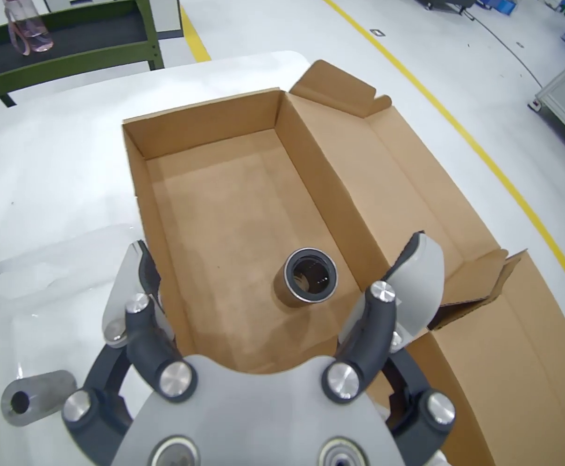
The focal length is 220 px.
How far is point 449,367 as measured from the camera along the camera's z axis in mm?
201

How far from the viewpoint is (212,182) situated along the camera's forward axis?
303 millimetres

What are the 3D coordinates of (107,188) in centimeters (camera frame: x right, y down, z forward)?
(-23.9, -6.0, 28.1)

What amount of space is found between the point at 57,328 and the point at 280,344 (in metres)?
0.244

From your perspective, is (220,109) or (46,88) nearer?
(220,109)

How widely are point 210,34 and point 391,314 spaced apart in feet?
6.650

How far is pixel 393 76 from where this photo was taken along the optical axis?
1.579 meters

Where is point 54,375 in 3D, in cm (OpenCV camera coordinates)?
(-21.6, 13.6, 18.6)

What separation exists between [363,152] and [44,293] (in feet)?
1.454

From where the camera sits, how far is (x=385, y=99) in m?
0.406

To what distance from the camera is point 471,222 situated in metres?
0.363

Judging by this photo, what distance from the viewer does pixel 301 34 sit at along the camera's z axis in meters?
1.597

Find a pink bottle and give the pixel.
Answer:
(25, 26)

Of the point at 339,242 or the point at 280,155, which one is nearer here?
the point at 339,242

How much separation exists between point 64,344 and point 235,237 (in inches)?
8.46

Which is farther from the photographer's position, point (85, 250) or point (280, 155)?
point (280, 155)

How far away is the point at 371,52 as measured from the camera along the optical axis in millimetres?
1661

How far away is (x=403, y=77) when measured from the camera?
1.602m

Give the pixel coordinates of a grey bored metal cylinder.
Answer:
(30, 400)
